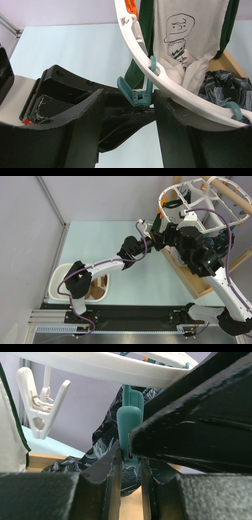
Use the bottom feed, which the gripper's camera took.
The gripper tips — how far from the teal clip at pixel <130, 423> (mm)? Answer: 35mm
